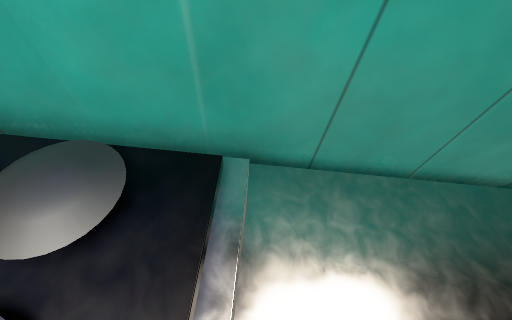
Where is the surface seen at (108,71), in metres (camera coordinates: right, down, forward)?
(-0.339, -0.203, 0.499)

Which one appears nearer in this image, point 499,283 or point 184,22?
point 184,22

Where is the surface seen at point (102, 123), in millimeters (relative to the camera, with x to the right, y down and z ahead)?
(-452, -108, 641)

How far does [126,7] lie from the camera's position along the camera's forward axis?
39.1cm

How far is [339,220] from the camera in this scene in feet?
1.969

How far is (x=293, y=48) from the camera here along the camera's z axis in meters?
0.428

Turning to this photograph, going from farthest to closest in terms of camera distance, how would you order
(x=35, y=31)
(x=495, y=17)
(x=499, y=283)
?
(x=499, y=283), (x=35, y=31), (x=495, y=17)

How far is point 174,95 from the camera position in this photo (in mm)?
540

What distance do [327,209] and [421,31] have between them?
17.51 inches

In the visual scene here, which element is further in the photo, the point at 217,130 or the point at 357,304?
the point at 217,130

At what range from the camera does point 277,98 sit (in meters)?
0.525

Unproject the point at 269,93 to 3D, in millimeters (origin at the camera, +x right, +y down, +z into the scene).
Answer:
(32, -158, 515)

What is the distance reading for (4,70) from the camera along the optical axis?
51.8cm

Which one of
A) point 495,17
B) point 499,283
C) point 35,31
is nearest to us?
point 495,17

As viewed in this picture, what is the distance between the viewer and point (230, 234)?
351 mm

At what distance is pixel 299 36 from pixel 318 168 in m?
0.444

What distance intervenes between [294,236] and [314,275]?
0.098 m

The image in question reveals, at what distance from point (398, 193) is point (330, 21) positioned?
0.540 meters

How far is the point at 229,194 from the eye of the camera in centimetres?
39.3

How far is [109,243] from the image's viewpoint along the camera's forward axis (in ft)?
0.993

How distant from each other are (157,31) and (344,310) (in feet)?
2.286

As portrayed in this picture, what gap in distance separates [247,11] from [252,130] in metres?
0.296

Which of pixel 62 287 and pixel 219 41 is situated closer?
pixel 62 287
